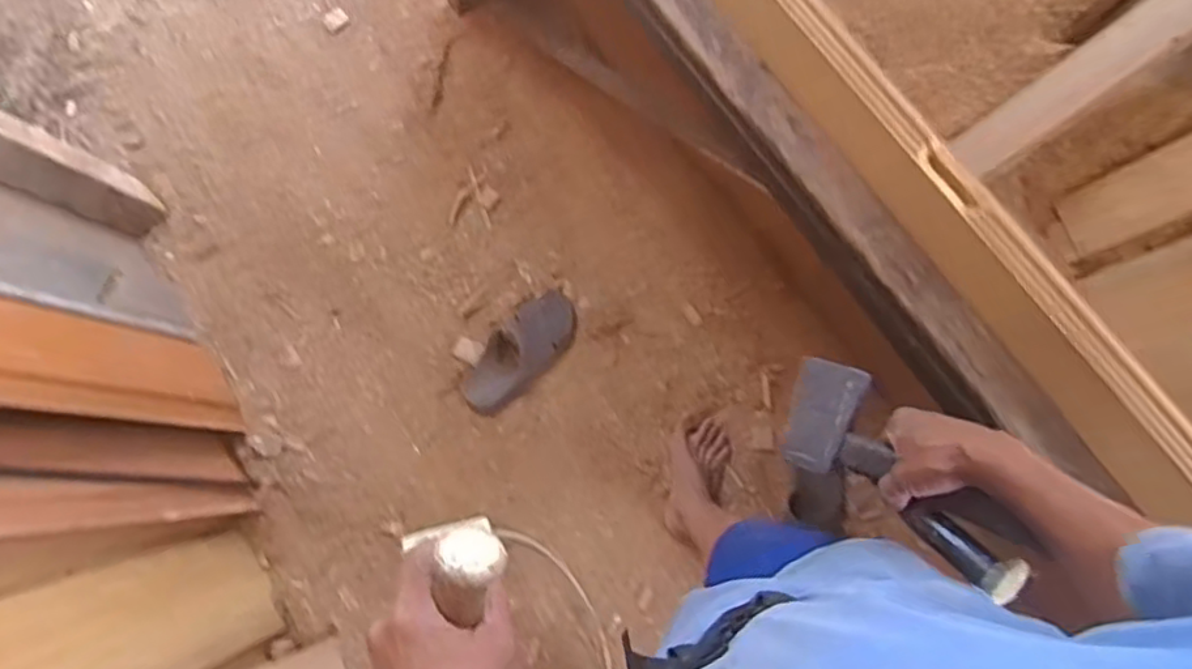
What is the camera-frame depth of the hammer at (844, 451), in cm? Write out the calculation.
Opposite edges: (803, 361), (1008, 605)
True span across the view: about 29.9 cm
Apparent span = sqrt((1008 - 803)^2 + (605 - 361)^2) = 319 px
Focal length: about 750 px
Distance from the camera = focal length * true span / apparent span = 750 * 29.9 / 319 = 70.3 cm
